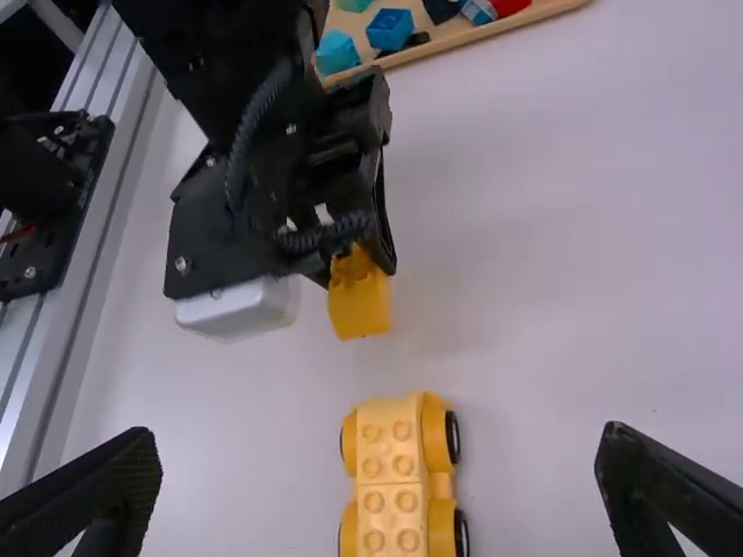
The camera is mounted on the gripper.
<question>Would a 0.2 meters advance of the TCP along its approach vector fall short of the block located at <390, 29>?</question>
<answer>yes</answer>
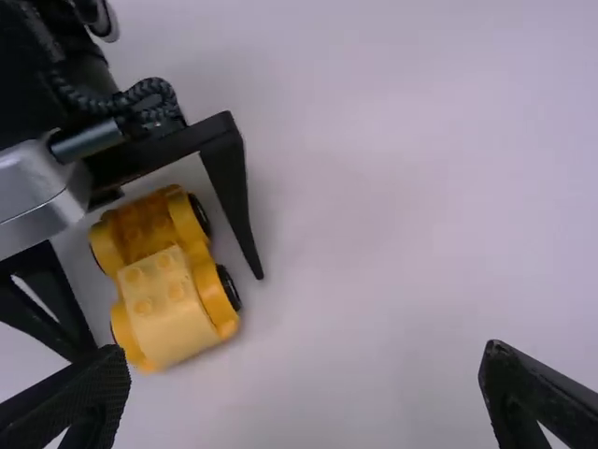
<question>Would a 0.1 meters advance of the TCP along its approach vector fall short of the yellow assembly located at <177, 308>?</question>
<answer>no</answer>
